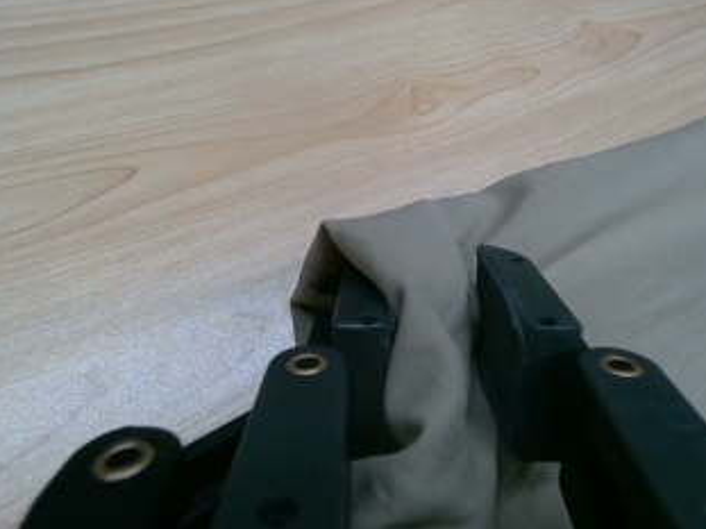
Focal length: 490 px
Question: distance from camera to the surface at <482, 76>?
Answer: 7.8 inches

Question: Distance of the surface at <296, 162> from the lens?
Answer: 6.6 inches

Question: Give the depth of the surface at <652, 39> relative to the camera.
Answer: 8.9 inches

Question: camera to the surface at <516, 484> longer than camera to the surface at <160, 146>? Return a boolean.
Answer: false

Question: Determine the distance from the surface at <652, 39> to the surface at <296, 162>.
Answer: 7.4 inches

